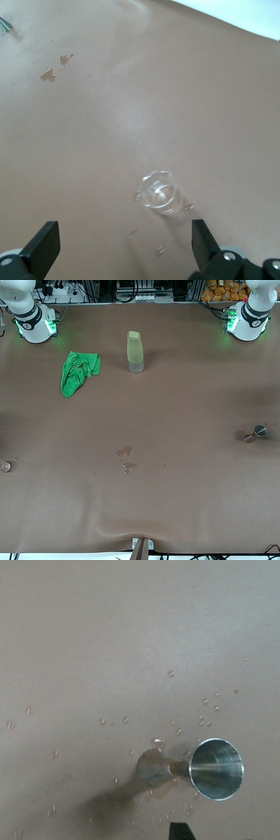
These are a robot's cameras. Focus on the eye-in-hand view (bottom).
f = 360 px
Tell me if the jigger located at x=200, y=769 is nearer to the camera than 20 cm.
No
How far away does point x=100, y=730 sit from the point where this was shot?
About 37.2 cm from the camera.
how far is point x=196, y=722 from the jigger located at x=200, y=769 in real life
Somewhere around 11.0 cm.
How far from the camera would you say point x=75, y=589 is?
I'd say 39.0 cm.
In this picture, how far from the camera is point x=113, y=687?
38.6 cm or so.
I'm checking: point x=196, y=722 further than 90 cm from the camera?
No
